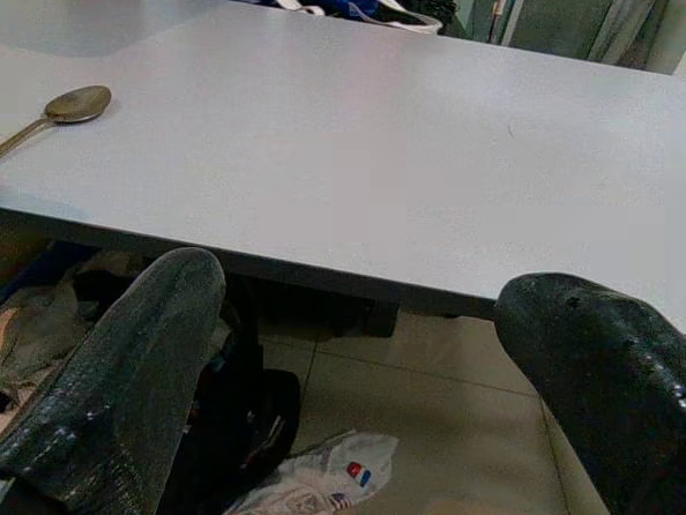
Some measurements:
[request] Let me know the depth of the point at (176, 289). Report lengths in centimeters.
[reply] about 8.2 centimeters
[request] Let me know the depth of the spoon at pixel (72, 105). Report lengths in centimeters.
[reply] about 34.8 centimeters
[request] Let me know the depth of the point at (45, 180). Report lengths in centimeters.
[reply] about 26.9 centimeters
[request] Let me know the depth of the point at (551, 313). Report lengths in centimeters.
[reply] about 8.7 centimeters
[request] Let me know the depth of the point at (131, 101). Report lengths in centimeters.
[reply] about 38.3 centimeters
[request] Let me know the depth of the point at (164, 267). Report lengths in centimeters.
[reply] about 9.1 centimeters
